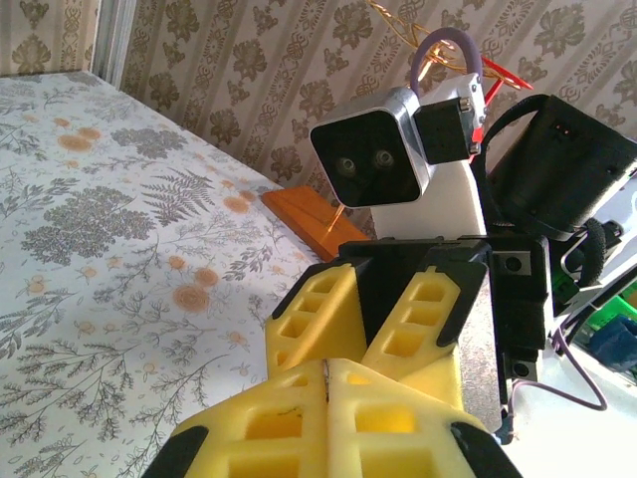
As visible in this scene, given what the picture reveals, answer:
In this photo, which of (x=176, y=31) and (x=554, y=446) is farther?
(x=176, y=31)

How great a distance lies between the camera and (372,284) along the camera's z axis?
17.2 centimetres

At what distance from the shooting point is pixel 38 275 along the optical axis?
364mm

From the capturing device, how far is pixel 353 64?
0.66 m

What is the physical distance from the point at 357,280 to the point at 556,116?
0.422ft

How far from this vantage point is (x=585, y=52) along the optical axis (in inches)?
22.49

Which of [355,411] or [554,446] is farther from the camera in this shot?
[554,446]

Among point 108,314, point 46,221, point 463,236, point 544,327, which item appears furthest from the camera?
point 46,221

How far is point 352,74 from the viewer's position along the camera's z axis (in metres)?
0.66

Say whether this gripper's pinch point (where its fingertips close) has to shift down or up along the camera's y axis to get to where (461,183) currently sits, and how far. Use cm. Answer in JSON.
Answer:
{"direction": "up", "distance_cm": 5.8}

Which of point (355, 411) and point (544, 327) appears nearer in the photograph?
point (355, 411)

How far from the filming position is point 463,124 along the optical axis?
145mm

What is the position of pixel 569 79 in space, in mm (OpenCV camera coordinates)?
(382, -247, 591)

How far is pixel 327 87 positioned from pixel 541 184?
0.56m

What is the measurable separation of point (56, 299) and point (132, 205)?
17.5 centimetres

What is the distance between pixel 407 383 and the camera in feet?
0.34

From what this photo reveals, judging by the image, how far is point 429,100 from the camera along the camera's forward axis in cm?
15.1

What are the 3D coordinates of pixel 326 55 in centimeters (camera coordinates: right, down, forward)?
(0.9, -31.5, 66.1)

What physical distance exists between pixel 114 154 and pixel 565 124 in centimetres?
57.1

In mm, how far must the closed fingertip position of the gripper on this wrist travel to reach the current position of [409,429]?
27

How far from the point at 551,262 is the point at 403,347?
0.17 metres

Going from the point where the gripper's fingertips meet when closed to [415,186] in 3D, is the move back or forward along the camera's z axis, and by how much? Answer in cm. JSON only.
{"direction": "forward", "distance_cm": 6.3}

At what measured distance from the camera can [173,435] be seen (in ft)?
0.20

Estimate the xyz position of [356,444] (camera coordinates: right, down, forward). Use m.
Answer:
(0.005, 0.031, 0.059)

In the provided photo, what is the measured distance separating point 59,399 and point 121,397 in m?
0.04

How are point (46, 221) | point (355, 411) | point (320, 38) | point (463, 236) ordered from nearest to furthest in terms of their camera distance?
point (355, 411) < point (463, 236) < point (46, 221) < point (320, 38)

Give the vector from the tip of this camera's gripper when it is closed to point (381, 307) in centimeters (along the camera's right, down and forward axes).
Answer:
(2.5, -0.4, 8.3)
